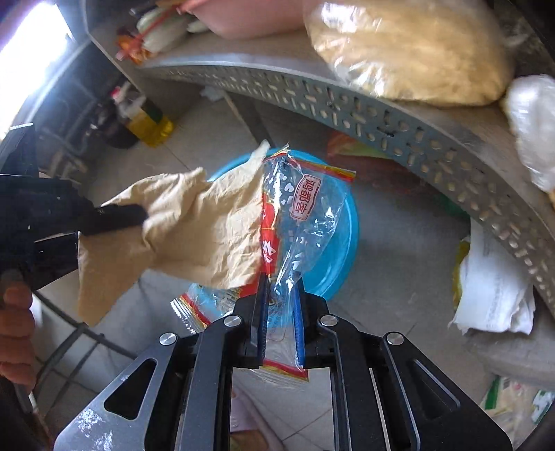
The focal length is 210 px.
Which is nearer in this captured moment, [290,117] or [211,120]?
[290,117]

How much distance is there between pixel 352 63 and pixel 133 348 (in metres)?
0.873

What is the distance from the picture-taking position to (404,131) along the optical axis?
11.8 centimetres

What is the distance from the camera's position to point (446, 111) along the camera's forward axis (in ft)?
0.315

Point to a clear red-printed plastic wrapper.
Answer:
(298, 222)

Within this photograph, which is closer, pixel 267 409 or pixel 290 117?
pixel 267 409

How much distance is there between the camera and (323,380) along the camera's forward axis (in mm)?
366

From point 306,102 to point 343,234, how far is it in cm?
15.6

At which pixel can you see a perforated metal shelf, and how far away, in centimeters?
[382, 115], 12.2 centimeters

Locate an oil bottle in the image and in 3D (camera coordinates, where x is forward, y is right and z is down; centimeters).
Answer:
(153,125), at (71.3, -56.4, -44.5)

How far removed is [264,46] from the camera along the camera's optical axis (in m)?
0.184

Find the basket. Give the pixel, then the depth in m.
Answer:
(342,250), 0.245 m

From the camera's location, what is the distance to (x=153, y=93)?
63.0 cm

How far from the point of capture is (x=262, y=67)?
16.5cm

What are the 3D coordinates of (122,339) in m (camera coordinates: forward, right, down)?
(0.532, -0.592, 0.405)

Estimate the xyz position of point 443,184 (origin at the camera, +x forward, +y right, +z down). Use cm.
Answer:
(12.6, 12.1, -3.3)

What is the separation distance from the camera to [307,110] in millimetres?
184

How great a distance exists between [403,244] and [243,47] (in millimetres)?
461

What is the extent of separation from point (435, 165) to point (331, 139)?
1.045 ft

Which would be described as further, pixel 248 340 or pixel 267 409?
pixel 267 409

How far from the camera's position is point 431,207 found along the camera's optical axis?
407 millimetres
